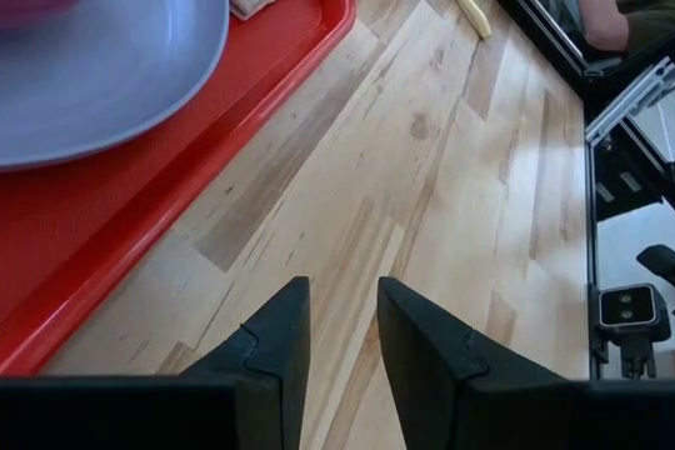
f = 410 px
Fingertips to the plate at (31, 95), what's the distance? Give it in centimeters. Around 17 centimeters
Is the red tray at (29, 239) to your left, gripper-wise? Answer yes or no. Yes
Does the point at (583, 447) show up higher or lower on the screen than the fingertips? Lower
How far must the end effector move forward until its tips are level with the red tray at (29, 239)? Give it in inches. Around 2 inches
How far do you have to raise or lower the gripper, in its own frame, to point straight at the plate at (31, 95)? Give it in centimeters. Up by 5 centimeters
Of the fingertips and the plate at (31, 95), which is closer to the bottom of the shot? The fingertips
